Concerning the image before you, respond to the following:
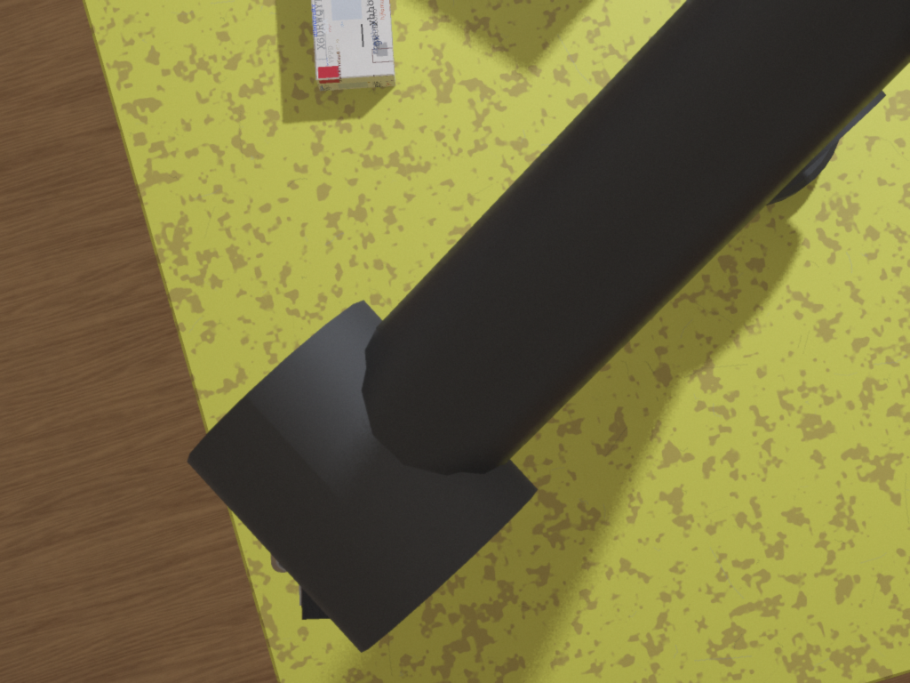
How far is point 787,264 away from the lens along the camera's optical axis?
1334 mm

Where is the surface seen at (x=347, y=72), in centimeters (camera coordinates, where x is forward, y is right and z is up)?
(129.9, -6.6, 16.4)

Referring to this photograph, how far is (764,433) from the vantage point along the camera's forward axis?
1.329m

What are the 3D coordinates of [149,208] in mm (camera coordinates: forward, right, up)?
(1335, -192, 83)

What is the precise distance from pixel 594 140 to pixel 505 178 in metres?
0.661

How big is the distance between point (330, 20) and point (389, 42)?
0.039 m

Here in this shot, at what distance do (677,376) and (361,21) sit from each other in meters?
0.295

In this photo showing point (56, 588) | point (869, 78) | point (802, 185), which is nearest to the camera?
point (869, 78)

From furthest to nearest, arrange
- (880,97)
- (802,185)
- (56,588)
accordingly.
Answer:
(56,588) → (802,185) → (880,97)

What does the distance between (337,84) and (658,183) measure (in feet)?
2.222

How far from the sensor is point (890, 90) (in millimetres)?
1340

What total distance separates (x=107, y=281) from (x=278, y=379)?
156.2 centimetres

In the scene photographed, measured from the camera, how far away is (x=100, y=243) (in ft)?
7.347

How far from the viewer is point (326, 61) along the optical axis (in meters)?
1.299

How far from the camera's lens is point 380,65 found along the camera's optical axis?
1299 millimetres

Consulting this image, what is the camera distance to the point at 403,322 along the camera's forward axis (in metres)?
0.711

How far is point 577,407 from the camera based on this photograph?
1.329 metres

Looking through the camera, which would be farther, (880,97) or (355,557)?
(880,97)

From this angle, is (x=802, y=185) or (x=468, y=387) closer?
(x=468, y=387)

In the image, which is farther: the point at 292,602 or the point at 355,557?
the point at 292,602

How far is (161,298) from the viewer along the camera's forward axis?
223.6 centimetres

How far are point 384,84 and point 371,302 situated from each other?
5.38 inches

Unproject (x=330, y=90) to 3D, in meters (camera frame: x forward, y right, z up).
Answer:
(1.338, -0.079, 0.158)
